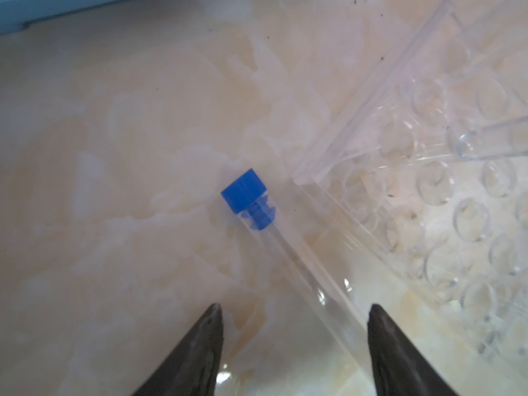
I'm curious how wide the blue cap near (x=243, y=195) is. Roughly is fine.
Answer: 14 mm
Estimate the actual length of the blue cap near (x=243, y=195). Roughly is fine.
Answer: 22 mm
